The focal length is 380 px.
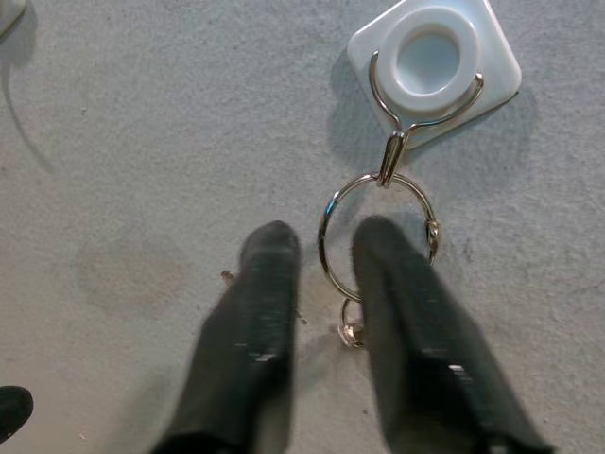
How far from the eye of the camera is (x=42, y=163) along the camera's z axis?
0.626 ft

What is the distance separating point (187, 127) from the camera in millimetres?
151

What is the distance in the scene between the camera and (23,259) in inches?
8.56

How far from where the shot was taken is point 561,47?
0.094 metres

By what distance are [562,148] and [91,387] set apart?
0.830 ft

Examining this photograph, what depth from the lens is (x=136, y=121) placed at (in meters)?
0.161

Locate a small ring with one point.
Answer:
(350, 326)

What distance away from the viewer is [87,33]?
0.526 feet

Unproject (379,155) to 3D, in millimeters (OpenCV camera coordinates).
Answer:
(24, -20, 117)

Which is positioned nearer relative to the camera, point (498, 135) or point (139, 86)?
point (498, 135)

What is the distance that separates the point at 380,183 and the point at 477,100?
0.115ft

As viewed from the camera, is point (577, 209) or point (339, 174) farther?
point (339, 174)

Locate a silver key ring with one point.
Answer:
(432,229)

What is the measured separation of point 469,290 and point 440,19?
79 mm

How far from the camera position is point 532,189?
4.12 inches

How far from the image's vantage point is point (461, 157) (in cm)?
10.9

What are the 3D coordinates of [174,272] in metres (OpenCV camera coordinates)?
(-0.057, 0.024, 0.172)

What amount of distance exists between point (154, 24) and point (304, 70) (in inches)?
2.65
